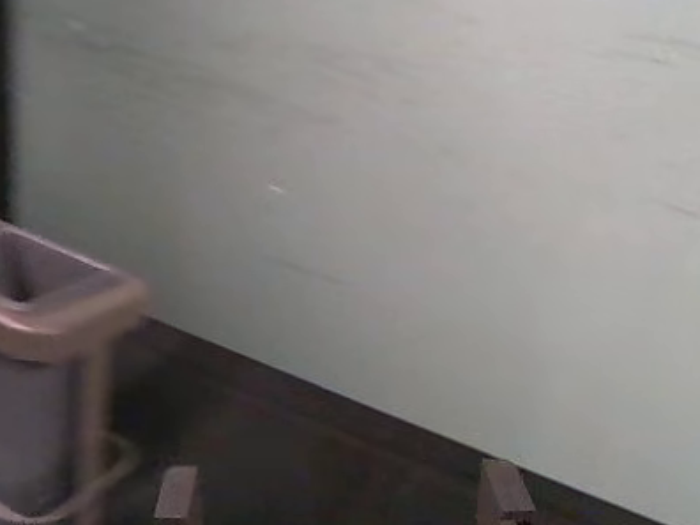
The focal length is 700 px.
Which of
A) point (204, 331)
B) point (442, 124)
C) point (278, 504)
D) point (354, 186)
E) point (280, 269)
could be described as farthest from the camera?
point (204, 331)

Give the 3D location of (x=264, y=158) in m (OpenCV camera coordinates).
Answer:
(-0.102, -0.124, 0.820)

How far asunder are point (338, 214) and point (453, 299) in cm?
16.1

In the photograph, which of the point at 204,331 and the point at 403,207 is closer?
the point at 403,207

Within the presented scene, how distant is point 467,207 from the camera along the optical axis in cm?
74.9

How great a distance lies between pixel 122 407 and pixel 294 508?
5.34 inches

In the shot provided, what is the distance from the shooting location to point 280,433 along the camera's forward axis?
45.9cm

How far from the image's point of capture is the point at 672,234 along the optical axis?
2.245 ft

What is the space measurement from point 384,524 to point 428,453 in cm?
7.7

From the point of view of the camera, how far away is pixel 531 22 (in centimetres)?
67.3

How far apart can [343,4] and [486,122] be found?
0.20 m

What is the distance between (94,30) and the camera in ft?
2.81

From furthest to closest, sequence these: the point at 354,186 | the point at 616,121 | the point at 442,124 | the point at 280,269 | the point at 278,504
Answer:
the point at 280,269, the point at 354,186, the point at 442,124, the point at 616,121, the point at 278,504

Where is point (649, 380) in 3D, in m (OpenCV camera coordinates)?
(0.300, 0.119, 0.731)

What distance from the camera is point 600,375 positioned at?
749 mm

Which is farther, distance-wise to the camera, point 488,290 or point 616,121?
point 488,290

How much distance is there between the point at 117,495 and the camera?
38.8cm

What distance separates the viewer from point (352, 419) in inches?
19.19

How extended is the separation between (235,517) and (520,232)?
45.6 cm

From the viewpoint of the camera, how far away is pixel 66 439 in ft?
0.84

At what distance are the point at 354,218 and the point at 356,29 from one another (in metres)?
0.21

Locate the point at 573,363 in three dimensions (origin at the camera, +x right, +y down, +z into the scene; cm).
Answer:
(23.3, 10.5, 75.6)

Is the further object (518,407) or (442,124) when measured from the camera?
(518,407)
